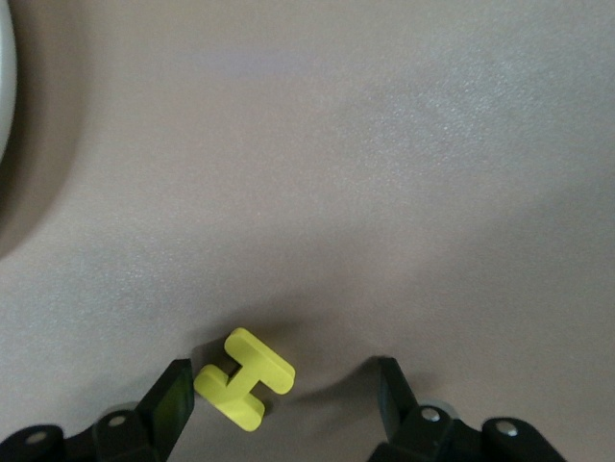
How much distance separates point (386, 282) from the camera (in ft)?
0.487

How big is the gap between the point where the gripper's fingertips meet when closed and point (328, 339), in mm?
28

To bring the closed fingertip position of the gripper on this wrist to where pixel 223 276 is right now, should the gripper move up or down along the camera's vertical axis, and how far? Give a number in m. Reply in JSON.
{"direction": "up", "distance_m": 0.042}

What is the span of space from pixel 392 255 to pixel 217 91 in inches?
3.71

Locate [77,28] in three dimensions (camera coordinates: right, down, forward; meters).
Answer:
(-0.092, -0.080, 0.145)

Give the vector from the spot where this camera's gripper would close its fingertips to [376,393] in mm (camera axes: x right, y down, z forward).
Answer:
(38, 6, -12)

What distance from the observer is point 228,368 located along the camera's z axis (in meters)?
0.154

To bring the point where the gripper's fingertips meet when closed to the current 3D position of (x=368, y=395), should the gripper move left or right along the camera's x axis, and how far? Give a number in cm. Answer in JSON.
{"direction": "right", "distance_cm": 3.5}

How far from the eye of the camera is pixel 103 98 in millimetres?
147

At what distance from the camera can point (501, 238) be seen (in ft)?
0.477

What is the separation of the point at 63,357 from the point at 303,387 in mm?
102

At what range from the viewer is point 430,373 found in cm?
15.1

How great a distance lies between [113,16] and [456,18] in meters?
0.133

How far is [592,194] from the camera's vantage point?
0.143m

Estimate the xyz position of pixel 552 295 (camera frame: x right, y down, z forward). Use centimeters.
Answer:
(9.6, 2.5, 14.6)

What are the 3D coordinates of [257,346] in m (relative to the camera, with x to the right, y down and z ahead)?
(-0.021, 0.045, 0.145)

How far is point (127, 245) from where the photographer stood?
15.1 centimetres

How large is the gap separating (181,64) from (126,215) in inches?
2.52

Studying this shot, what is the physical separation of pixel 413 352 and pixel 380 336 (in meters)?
0.015

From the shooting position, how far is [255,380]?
145mm

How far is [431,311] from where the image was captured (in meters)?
0.149

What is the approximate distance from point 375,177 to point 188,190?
0.074 metres
